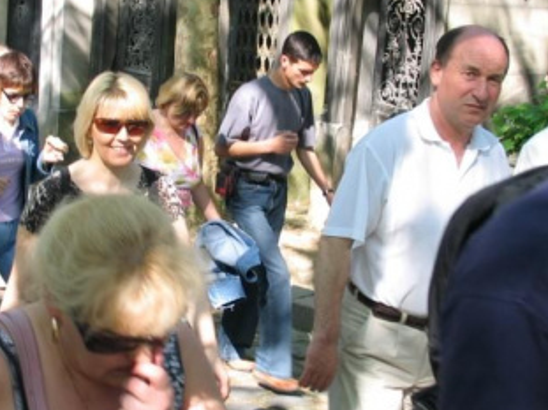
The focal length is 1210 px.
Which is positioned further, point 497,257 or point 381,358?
point 381,358

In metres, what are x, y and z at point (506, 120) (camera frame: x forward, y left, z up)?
(10.01, -1.90, 0.69)

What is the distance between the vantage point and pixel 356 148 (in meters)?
4.22

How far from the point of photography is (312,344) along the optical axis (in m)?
4.20

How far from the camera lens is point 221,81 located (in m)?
10.7

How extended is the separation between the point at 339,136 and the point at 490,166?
6800 mm

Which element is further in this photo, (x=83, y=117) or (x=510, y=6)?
(x=510, y=6)

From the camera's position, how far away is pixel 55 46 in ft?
49.9

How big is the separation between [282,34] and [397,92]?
5.70ft

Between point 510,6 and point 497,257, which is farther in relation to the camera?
point 510,6

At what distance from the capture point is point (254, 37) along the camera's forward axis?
1263 cm

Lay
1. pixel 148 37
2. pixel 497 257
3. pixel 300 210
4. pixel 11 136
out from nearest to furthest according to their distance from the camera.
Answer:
1. pixel 497 257
2. pixel 11 136
3. pixel 300 210
4. pixel 148 37

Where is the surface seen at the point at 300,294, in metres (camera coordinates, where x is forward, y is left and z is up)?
(8.98, -0.19, -0.66)

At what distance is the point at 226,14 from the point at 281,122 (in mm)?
5736

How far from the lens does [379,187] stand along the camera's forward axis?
416 centimetres

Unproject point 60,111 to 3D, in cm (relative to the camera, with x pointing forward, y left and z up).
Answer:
(1518, 269, 118)

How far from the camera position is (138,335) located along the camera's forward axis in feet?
7.44

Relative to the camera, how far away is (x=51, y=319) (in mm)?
2377

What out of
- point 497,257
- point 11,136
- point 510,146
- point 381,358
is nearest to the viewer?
point 497,257

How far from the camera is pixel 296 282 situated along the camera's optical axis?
9.48 metres

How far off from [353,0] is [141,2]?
13.6 feet

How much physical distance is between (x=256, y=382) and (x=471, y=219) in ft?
15.7

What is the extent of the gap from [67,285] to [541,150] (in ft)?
10.8
